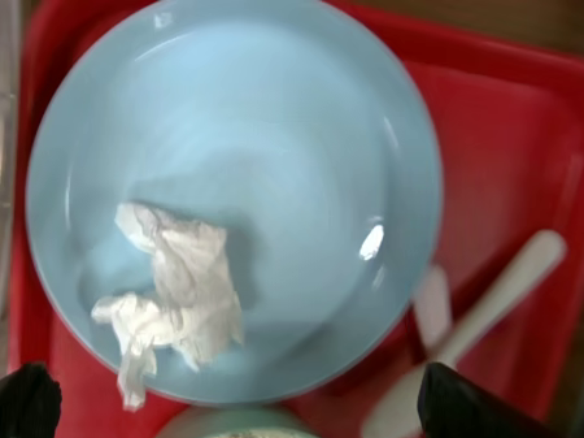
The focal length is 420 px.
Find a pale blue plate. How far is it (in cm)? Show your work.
Pixel: (236, 116)
Opposite edges: (27, 202), (439, 202)
Size in pixels = 439 − 27 = 412 px
Physical size ≈ 18.1 cm
Depth = focal length × physical size ÷ size in pixels = 420 × 18.1 ÷ 412 = 18.5 cm
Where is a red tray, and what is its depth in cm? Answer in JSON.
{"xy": [526, 104], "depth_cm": 21.8}
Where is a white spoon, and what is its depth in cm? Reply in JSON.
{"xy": [392, 423], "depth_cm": 21.5}
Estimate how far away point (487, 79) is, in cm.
21.1
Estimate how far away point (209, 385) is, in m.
0.206
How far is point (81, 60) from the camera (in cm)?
15.5
